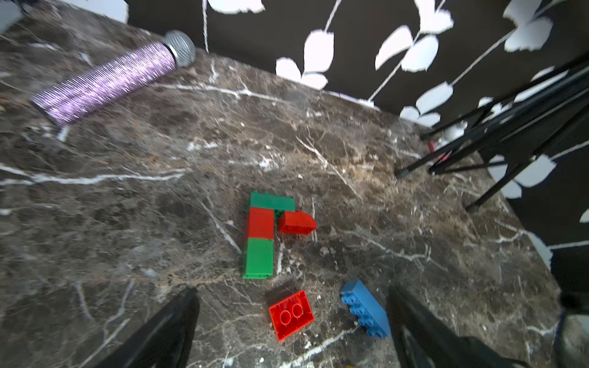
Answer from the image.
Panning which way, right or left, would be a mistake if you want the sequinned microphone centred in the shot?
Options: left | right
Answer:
right
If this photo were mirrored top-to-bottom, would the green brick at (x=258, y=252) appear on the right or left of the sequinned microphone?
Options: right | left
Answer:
right
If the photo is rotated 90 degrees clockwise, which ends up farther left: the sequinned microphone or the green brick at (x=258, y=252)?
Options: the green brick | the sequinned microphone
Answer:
the green brick
